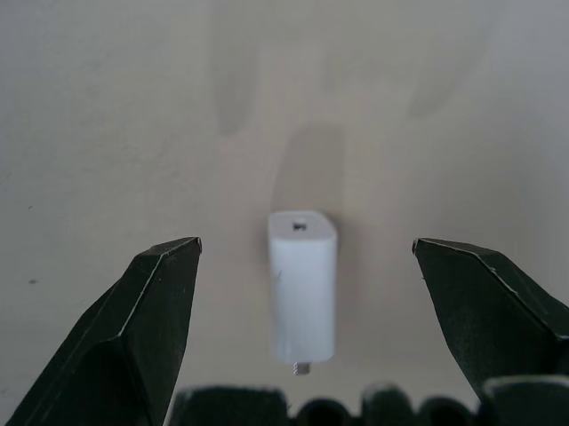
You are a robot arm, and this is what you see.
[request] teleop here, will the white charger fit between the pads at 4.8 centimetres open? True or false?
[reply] True.
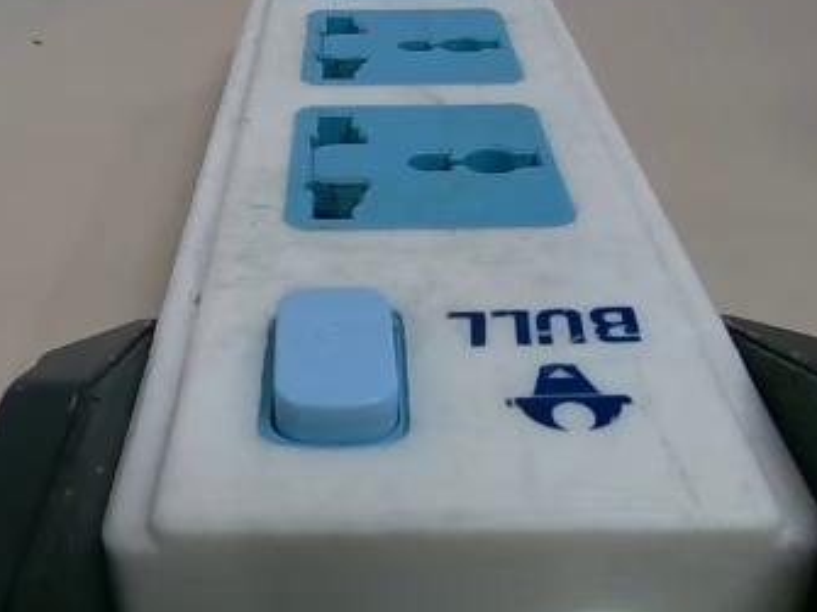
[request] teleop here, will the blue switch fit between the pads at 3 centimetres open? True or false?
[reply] True.
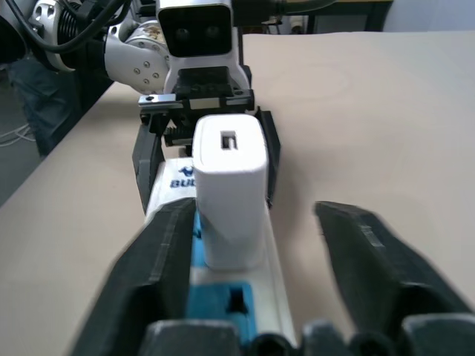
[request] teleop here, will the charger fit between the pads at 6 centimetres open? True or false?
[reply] True.
